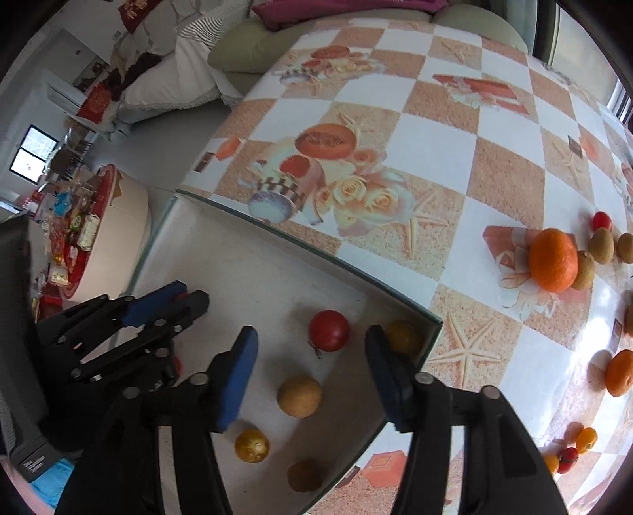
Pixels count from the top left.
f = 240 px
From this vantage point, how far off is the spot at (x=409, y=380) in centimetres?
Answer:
7.2
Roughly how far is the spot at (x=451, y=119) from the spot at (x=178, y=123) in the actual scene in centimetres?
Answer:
184.6
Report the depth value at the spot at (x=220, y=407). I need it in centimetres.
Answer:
6.3
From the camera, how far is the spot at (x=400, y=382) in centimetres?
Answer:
7.1
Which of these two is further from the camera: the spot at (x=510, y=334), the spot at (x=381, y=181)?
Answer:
spot at (x=381, y=181)
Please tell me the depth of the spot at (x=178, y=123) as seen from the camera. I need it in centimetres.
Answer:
132.9
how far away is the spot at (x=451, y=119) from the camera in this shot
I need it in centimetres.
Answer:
14.6
